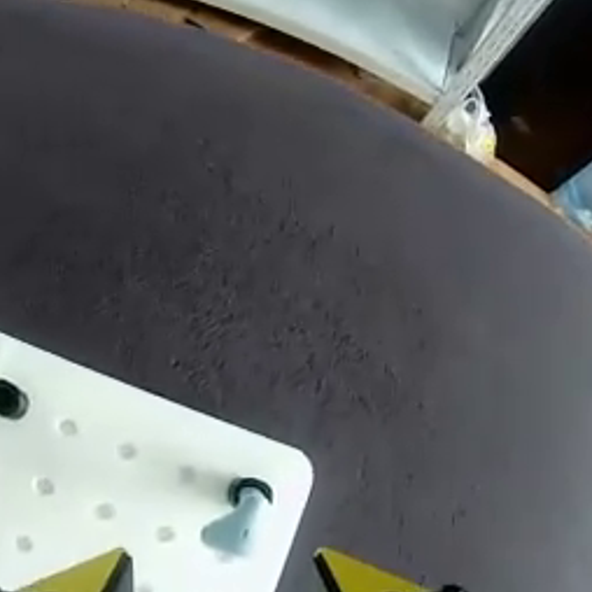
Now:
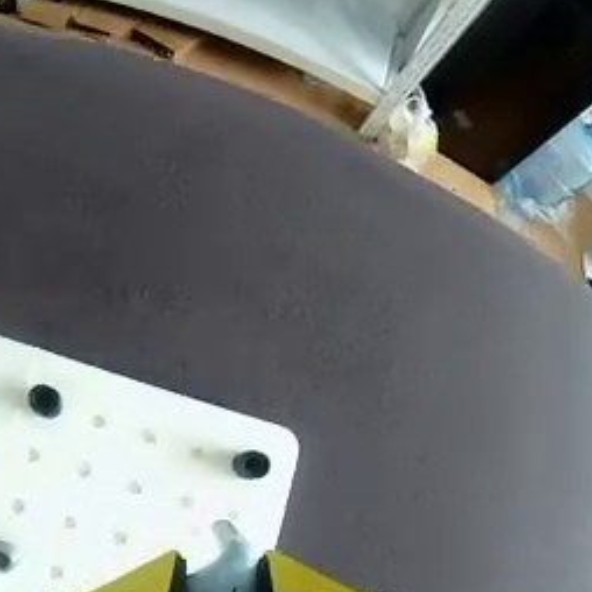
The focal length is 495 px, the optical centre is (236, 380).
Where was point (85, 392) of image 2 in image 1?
[56, 393]
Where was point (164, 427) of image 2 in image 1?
[148, 441]
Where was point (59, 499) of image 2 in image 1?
[15, 516]
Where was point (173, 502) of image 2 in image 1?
[150, 532]
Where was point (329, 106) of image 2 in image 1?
[385, 99]
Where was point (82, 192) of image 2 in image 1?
[79, 162]
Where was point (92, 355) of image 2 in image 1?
[74, 350]
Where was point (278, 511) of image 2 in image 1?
[280, 551]
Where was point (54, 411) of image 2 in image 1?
[17, 412]
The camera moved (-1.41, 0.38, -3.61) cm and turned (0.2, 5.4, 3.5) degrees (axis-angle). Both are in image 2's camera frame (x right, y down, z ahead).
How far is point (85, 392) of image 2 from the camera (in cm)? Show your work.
Match in image 1: (56, 393)
Lens distortion: too large to triangulate
Depth ≈ 18.0 cm
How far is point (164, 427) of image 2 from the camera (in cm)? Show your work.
Match in image 1: (148, 441)
Lens distortion: small
Without the rotation = (148, 441) rotated by (-0.2, -5.4, -3.5) degrees = (103, 451)
Shift in x = 103 - 164 = -61 px
Pixels from centre = 103 - 236 = -133 px
Depth = (focal length * move right - pixels from centre * move ahead) / shift = (495 * (-1.41) - (-133) * (-3.61)) / (-61) = (-697.95 - 480.13) / (-61) = -1178.08 / (-61) = 19.3 cm
